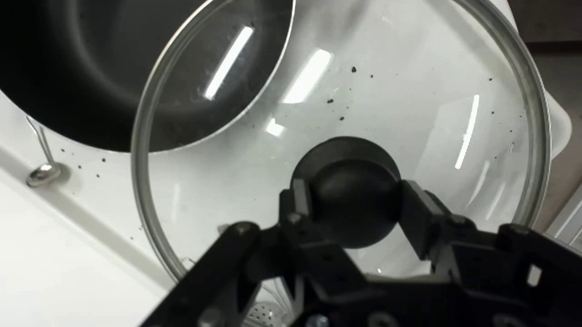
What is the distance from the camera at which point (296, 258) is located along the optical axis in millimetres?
105

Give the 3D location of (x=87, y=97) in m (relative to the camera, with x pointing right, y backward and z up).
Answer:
(-0.197, -0.322, 0.065)

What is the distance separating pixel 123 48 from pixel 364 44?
248mm

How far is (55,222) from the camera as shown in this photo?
0.39 m

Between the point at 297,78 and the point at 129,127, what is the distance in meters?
0.18

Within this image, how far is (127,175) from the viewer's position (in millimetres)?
384

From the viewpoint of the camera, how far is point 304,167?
16.9cm

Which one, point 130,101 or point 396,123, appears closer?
point 130,101

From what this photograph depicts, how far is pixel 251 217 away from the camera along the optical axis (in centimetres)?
39.6

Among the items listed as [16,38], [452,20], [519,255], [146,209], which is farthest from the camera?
[452,20]

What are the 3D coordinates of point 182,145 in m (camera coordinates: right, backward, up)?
(-0.090, -0.273, 0.016)

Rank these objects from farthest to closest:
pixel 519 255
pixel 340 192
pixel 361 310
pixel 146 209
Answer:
1. pixel 146 209
2. pixel 340 192
3. pixel 519 255
4. pixel 361 310

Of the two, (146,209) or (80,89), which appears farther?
(80,89)

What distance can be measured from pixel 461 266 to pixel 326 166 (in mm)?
78

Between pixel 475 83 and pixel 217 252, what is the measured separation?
0.37 metres

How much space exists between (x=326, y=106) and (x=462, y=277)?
29.5 centimetres

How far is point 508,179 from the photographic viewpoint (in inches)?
15.37

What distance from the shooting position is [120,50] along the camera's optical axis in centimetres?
33.7

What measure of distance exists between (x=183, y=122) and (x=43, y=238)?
0.857 feet

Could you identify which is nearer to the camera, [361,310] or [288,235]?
[361,310]

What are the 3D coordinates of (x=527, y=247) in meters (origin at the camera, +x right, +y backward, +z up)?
(0.078, -0.111, -0.027)

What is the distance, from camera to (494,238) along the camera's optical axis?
122 mm

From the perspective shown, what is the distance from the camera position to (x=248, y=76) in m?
0.29
